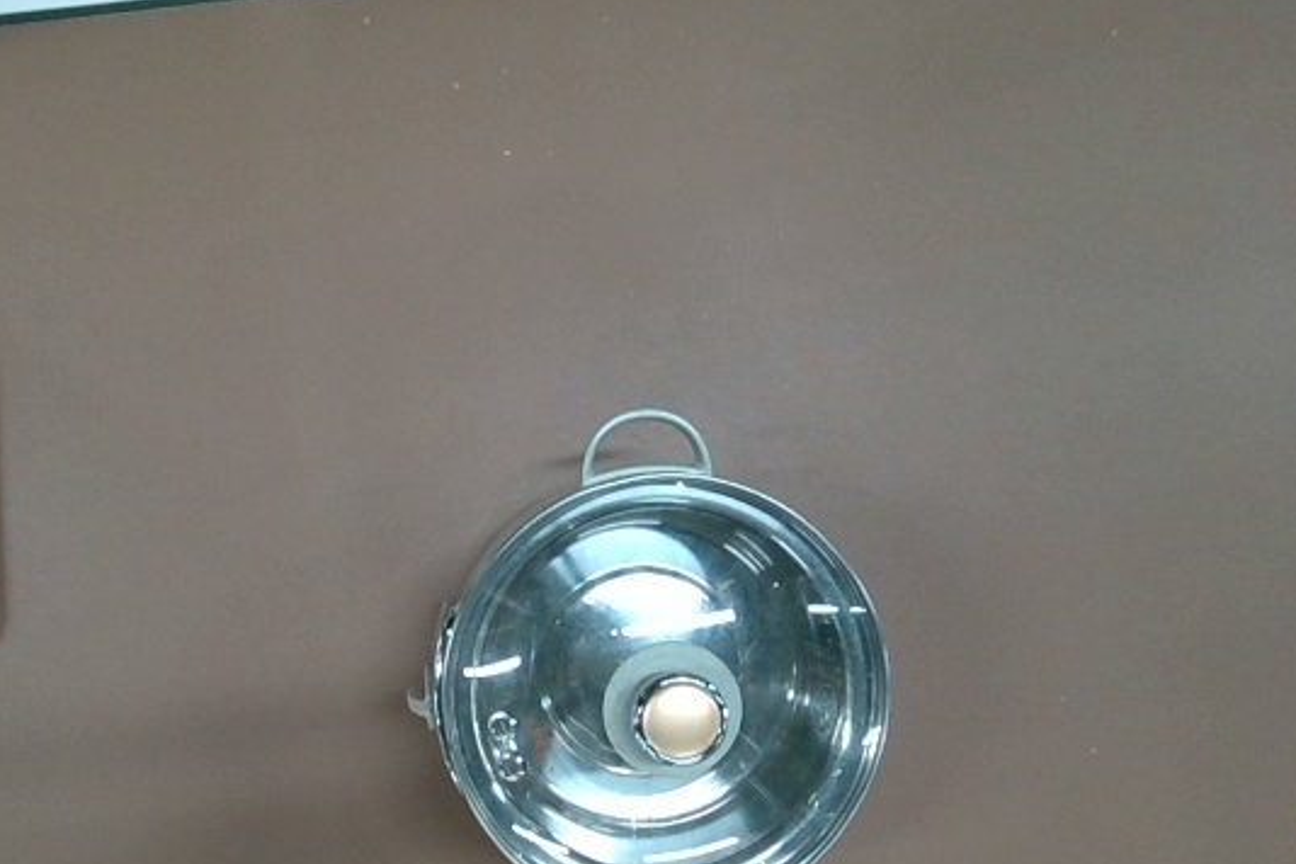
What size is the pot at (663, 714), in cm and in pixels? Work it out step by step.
Real size ≈ 24.7 cm
Edges: (510, 860), (814, 530)
Apparent size = sqrt((814 - 510)^2 + (860 - 530)^2) = 449 px
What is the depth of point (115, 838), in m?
0.635
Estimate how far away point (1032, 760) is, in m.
0.645
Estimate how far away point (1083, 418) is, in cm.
63.5
